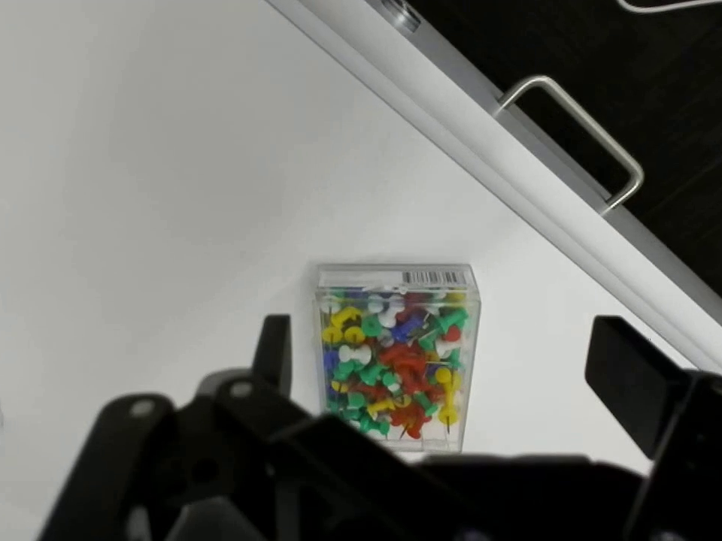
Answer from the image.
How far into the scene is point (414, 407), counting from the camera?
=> Around 27.1 cm
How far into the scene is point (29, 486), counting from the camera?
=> Around 33.1 cm
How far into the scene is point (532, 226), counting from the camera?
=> Around 23.3 cm
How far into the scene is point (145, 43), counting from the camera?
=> Around 19.1 cm
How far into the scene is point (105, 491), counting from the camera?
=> Around 8.4 cm
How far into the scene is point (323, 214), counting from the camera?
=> Around 22.7 cm
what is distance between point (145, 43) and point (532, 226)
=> Around 16.4 cm
